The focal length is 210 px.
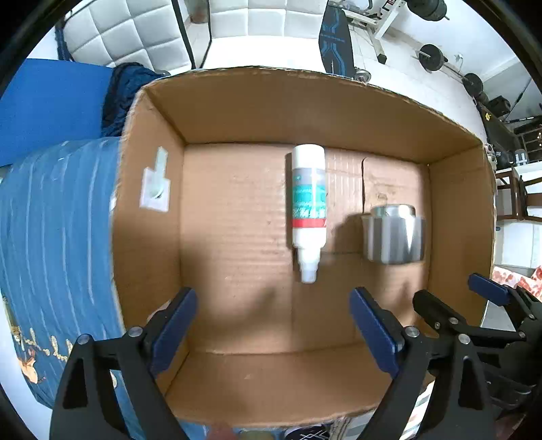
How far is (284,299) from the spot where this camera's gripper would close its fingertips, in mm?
85

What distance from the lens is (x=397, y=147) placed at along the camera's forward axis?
0.614 ft

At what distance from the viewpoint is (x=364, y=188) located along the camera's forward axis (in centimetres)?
21.2

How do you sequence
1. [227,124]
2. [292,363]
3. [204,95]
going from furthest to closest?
1. [292,363]
2. [227,124]
3. [204,95]

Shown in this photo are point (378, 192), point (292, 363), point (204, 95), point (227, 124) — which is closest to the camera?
point (204, 95)

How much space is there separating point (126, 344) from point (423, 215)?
1.006 ft

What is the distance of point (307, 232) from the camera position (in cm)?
18.6

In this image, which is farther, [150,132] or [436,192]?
[436,192]

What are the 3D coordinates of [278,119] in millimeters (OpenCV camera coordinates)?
(5, -95, 161)

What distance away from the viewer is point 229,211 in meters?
0.201

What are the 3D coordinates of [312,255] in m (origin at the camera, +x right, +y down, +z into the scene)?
(0.037, 0.024, 0.191)

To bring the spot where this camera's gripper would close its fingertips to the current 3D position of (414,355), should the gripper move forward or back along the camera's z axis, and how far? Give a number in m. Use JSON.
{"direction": "back", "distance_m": 0.079}

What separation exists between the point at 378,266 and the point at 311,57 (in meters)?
0.698

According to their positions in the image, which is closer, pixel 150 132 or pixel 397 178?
pixel 150 132

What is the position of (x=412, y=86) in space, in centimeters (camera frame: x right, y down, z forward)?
(104.0, -107.1, 100.4)

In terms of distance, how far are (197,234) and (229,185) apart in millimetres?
58

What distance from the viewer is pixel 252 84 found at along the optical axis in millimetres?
115

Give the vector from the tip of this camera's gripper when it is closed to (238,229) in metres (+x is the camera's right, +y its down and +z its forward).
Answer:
(-0.034, -0.036, 0.071)

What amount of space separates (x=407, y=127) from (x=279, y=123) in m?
0.121

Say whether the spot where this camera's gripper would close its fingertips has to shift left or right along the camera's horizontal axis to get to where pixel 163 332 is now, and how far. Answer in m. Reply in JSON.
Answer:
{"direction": "left", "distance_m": 0.044}

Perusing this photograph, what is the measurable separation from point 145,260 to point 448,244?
317 millimetres

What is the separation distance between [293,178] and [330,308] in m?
0.143

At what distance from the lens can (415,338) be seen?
0.196ft

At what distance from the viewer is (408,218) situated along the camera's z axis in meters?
0.129

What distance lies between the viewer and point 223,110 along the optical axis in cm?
14.3

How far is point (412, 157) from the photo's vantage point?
20.5 centimetres

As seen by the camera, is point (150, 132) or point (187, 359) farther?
point (187, 359)
